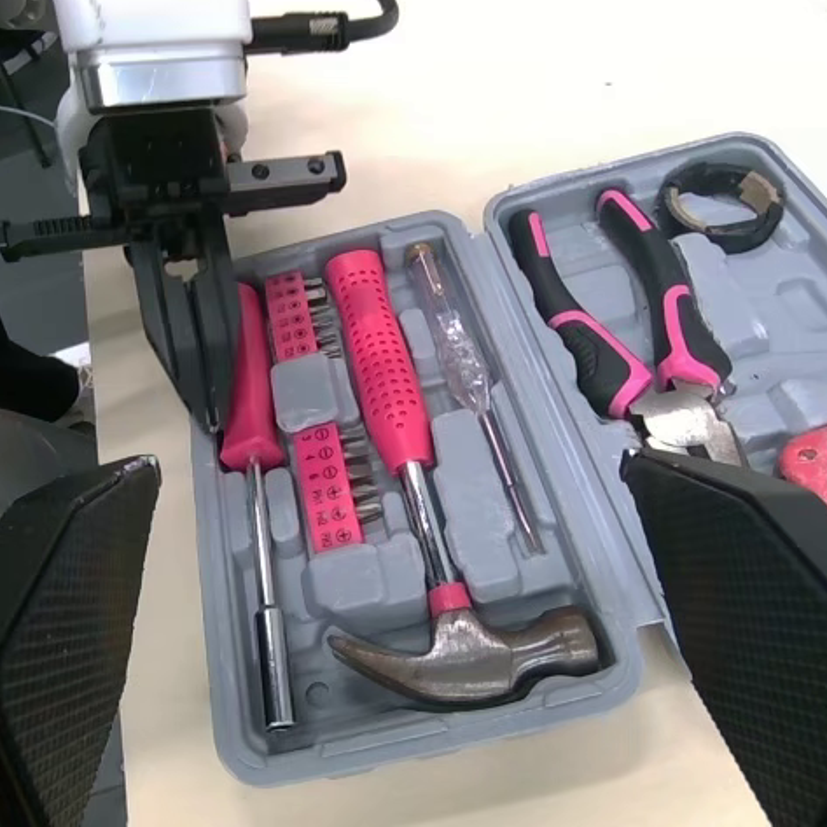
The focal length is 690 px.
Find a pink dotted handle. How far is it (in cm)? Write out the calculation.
Pixel: (394, 408)
Opposite edges: (352, 369), (407, 353)
Span in the image = √((407 − 352)² + (369 − 353)²) = 57 px
Physical span ≈ 2.1 cm
Distance from the camera = focal length × physical span / span in the image = 690 × 2.1 / 57 = 25.4 cm
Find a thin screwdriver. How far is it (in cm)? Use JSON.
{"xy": [458, 355], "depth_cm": 24.7}
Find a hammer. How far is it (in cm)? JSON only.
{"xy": [479, 665], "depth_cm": 19.0}
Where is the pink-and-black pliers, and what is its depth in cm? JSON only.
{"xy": [674, 416], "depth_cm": 21.9}
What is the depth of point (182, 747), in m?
0.20
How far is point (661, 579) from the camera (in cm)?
9.2
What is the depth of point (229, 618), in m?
0.21
